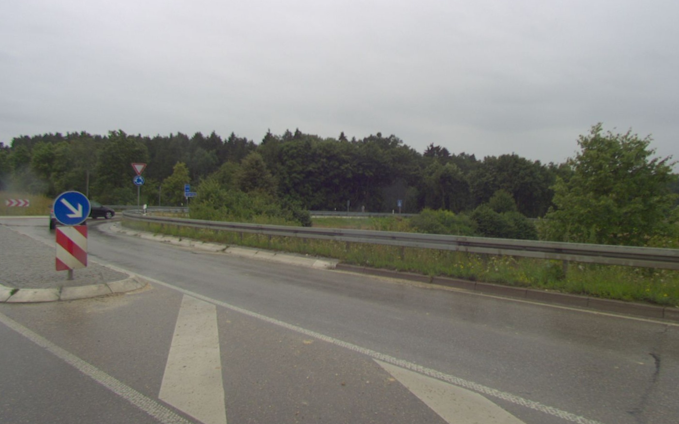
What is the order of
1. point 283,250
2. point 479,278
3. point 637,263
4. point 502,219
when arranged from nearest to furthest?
point 637,263 → point 479,278 → point 283,250 → point 502,219

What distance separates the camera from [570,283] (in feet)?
26.9

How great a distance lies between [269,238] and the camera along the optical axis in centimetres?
1617

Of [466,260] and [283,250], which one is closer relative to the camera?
[466,260]

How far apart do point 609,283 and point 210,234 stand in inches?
584

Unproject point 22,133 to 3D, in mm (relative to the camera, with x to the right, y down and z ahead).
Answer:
(-5223, -1264, 8067)

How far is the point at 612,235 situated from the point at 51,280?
12.4 m

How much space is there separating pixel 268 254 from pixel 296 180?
206ft

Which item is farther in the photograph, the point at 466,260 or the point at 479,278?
the point at 466,260

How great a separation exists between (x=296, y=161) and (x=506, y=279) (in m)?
71.0

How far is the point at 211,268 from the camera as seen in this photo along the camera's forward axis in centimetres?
1224

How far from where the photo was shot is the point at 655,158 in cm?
1202

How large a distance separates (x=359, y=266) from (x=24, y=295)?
260 inches

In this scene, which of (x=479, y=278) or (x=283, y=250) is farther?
(x=283, y=250)

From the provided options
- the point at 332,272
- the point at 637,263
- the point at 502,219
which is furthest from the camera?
the point at 502,219

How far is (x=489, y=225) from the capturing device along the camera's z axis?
6394 centimetres

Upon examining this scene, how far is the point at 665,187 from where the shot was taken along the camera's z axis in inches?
481

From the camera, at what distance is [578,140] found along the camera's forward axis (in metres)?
13.0

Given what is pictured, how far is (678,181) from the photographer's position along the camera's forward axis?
39.4 ft

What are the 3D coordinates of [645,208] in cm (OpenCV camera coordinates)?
(767, -9, 1188)

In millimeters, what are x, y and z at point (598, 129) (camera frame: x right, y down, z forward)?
(6837, -2127, 12477)

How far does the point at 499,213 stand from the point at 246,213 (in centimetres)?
4811

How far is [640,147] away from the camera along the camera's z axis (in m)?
12.4
